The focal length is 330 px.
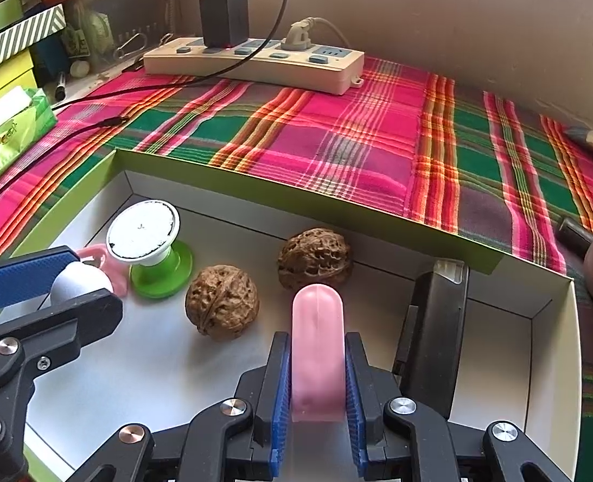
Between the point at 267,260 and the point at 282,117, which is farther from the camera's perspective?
the point at 282,117

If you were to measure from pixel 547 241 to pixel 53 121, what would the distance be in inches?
17.38

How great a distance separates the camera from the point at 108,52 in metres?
0.380

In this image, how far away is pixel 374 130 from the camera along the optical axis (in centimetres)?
24.1

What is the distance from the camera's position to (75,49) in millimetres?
373

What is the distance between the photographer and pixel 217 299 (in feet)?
0.381

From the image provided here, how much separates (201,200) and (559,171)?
0.948ft

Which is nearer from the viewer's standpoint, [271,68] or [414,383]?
[414,383]

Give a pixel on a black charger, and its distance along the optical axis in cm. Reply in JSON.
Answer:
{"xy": [224, 17], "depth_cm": 28.5}

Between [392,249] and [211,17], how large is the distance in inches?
12.37

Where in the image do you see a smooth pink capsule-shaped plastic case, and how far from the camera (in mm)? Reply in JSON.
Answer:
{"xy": [317, 335], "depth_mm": 106}

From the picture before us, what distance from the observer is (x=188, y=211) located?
0.577ft

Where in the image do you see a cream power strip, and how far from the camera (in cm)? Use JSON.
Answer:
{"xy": [256, 61], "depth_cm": 28.7}

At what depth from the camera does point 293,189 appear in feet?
0.451

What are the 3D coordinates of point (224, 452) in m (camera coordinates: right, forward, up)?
(-0.017, 0.062, -0.047)

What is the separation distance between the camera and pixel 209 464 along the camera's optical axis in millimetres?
57

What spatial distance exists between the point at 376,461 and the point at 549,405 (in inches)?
3.33

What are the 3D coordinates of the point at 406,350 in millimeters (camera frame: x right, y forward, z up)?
(37, 104, -37)

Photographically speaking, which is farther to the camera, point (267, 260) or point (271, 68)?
point (271, 68)

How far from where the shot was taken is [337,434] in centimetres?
10.5
